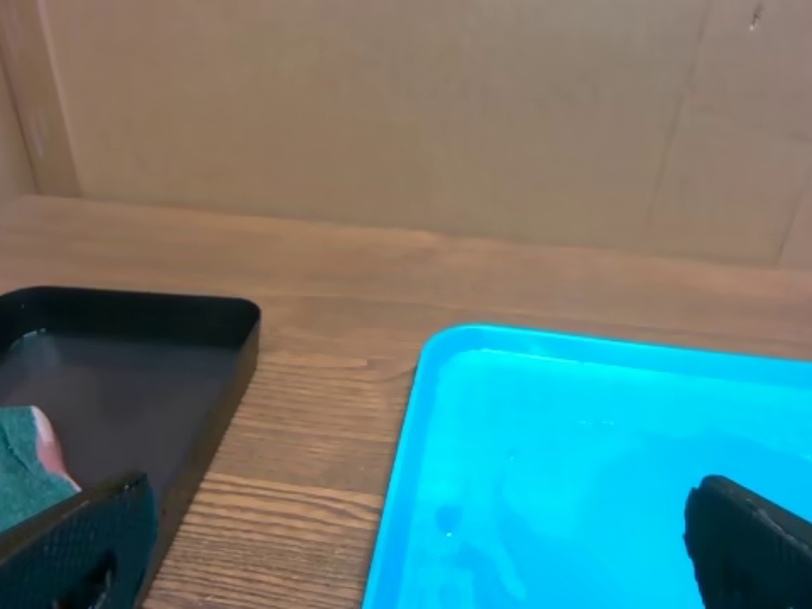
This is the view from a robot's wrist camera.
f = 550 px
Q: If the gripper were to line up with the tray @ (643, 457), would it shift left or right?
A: Right
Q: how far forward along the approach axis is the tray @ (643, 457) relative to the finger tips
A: 0.190 m
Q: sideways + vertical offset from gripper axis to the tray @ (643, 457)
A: 0.136 m to the right, 0.158 m down
